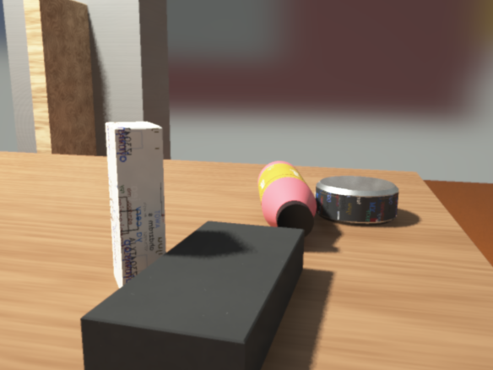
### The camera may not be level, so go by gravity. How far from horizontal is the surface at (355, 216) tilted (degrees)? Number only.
90

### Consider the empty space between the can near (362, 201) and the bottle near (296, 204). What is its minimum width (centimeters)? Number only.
1.0

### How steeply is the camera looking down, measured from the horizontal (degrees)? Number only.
12

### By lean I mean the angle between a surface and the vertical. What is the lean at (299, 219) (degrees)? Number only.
0

